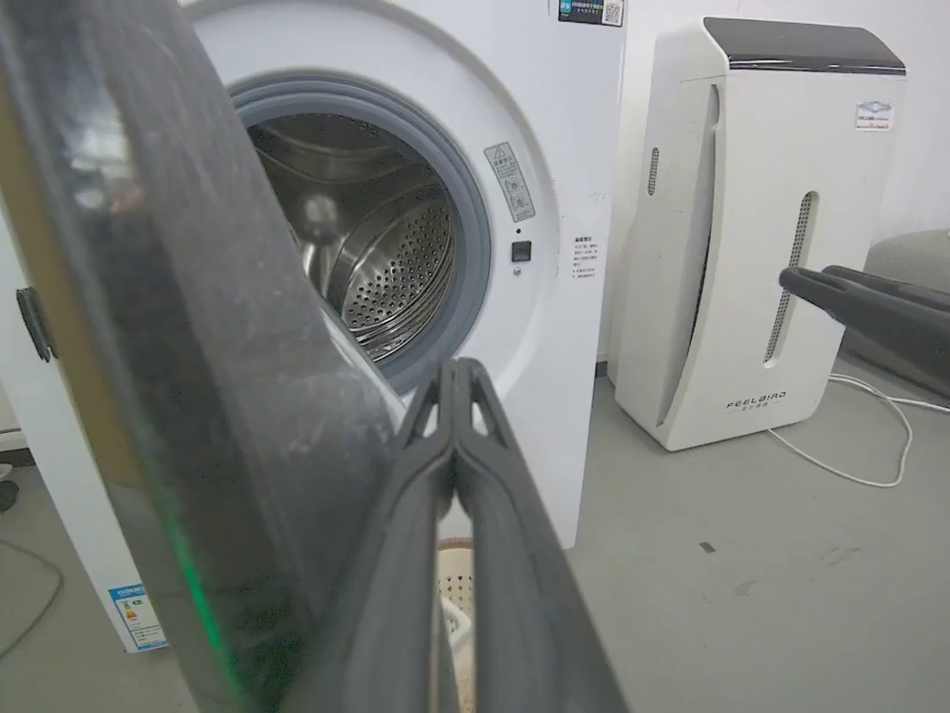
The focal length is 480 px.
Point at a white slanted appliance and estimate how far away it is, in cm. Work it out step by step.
Location: (758, 249)
Opposite edges: (631, 214), (866, 257)
Span in pixels = √((866 - 631)² + (257 - 214)²) = 239 px
Actual span ≈ 42.5 cm
Depth = focal length × actual span / span in pixels = 480 × 42.5 / 239 = 85.4 cm
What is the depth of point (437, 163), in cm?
46.4
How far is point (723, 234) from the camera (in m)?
0.755
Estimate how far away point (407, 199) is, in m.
0.837
